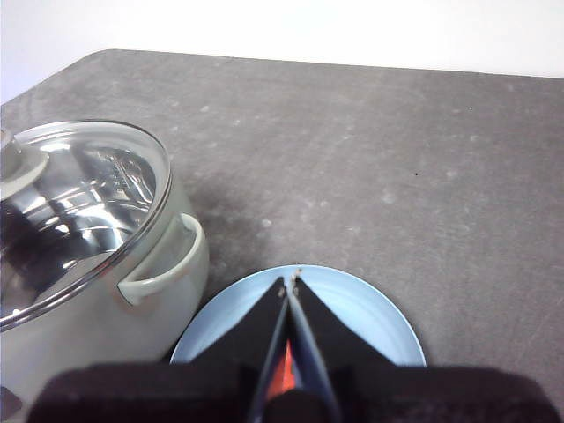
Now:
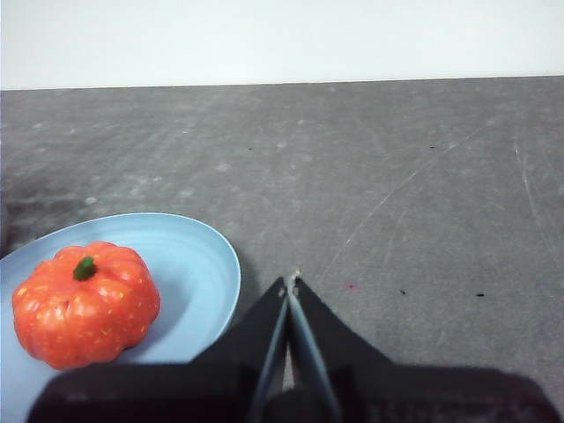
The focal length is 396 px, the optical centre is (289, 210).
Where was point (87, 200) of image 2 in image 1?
[263, 222]
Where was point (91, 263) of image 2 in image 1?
hidden
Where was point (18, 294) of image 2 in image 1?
hidden
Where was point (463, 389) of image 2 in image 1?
on the gripper
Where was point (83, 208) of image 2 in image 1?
[260, 231]
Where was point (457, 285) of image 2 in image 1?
out of view
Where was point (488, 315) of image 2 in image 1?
out of view
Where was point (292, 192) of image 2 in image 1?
[466, 250]
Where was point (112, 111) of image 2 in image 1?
[270, 97]
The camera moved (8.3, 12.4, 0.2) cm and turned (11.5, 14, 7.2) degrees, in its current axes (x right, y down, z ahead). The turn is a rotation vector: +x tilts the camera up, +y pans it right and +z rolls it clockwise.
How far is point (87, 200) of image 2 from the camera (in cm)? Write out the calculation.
Match in image 1: (263, 222)
Lens distortion: small
Without the rotation = (263, 222) rotated by (-11.5, -14, -7.2) degrees = (167, 316)
Shift in y = 316 - 200 = 116 px
Pixels from centre = 316 - 210 = 106 px
Depth = (focal length * move down - pixels from centre * move ahead) / shift = (396 * 12.4 - 106 * 0.2) / 116 = (4910.4 - 21.2) / 116 = 4889.2 / 116 = 42.1 cm
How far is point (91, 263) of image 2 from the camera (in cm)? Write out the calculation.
Match in image 1: hidden, so can't triangulate
Estimated depth ~ 23.7 cm
